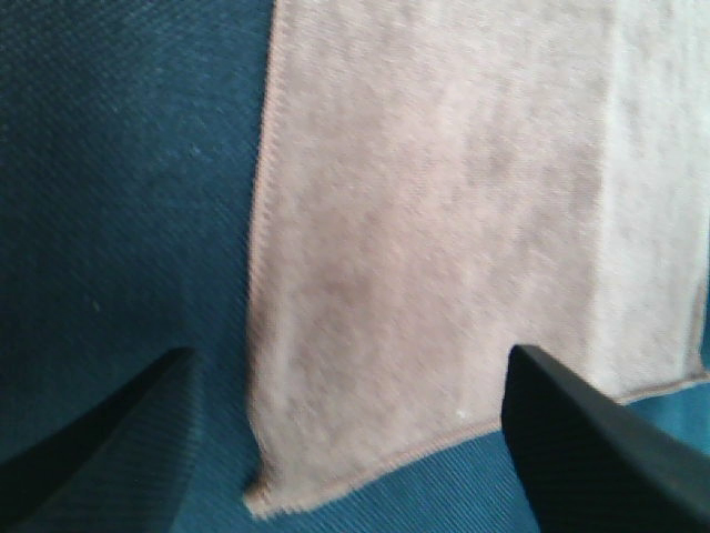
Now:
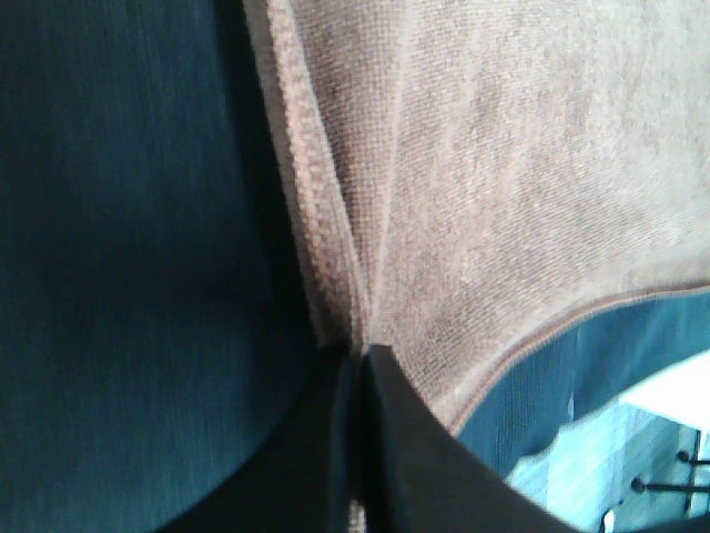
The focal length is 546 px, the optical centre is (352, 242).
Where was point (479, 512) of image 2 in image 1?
on the gripper
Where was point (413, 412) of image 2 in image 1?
on the gripper
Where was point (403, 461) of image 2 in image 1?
on the gripper
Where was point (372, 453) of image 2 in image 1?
on the gripper
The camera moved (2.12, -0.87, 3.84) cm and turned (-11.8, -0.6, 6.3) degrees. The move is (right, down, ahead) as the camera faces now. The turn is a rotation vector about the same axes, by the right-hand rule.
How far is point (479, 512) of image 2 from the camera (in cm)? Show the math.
In image 1: it moves with the camera, so can't triangulate
Depth ≈ 6.2 cm
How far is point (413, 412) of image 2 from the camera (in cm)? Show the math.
In image 1: it moves with the camera, so can't triangulate
Depth ≈ 8.8 cm
